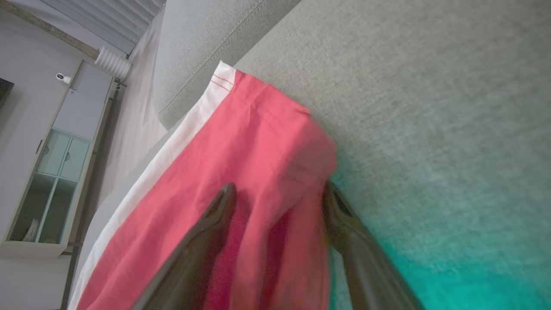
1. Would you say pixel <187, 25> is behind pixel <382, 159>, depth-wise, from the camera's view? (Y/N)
Y
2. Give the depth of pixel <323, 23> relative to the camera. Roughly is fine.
about 139mm
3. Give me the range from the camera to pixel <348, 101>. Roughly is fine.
about 103mm
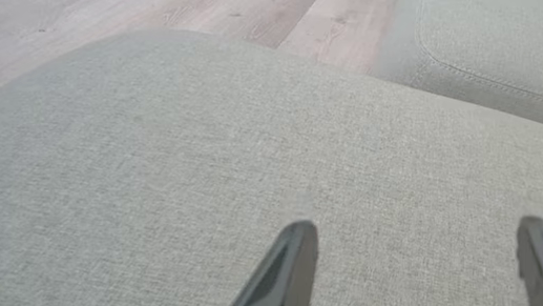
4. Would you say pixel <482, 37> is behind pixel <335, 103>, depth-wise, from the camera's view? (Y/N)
Y
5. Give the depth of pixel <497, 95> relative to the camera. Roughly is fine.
about 551mm
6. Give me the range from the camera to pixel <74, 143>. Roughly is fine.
about 304mm
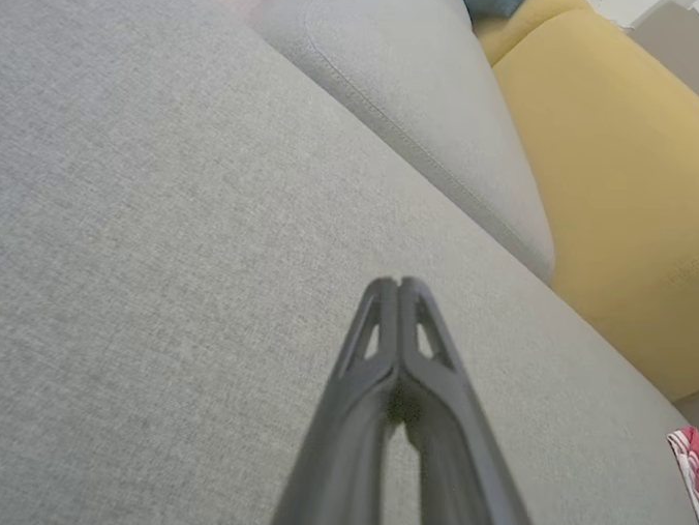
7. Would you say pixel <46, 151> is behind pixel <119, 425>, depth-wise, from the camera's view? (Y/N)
Y
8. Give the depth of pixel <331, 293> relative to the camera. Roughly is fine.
about 263mm
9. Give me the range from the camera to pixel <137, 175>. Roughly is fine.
about 223mm
